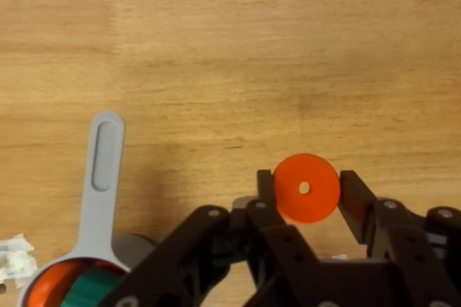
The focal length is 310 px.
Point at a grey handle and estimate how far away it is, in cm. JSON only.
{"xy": [106, 140], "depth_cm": 18.0}
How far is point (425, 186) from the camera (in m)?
0.244
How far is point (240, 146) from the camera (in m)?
0.237
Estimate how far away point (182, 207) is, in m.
0.242
